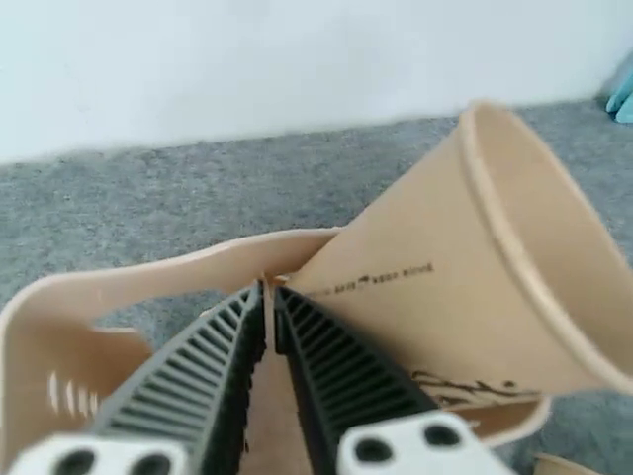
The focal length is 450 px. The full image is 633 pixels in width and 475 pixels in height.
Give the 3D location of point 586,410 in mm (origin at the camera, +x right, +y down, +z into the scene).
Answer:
(167, 105, 277)

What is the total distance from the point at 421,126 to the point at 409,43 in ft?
0.270

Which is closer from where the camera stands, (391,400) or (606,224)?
(391,400)

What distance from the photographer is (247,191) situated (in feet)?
1.109

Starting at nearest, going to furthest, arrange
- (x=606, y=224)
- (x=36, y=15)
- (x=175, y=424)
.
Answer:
1. (x=175, y=424)
2. (x=36, y=15)
3. (x=606, y=224)

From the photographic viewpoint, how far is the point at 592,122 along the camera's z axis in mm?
425

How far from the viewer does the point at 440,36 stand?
0.333m

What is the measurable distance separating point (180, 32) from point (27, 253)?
17.5cm

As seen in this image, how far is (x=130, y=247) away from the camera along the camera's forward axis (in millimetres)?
308

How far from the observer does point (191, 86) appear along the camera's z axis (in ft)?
1.070

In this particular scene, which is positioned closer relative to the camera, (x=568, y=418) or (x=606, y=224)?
(x=568, y=418)

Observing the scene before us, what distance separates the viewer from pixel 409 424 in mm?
78

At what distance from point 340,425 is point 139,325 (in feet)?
0.755

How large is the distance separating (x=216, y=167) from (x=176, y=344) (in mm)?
258

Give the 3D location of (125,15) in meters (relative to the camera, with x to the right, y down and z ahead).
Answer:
(-0.116, -0.136, 0.271)

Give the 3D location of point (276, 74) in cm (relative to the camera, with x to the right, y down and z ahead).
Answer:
(-3.0, -12.3, 33.4)

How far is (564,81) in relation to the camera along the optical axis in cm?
40.5

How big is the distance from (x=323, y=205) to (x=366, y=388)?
0.255m

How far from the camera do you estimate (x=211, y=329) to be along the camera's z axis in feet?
0.359

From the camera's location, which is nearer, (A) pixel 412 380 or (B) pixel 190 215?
(A) pixel 412 380

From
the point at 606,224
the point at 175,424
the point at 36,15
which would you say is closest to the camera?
the point at 175,424

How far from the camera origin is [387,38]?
1.068ft

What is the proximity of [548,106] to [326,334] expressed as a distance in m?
0.416
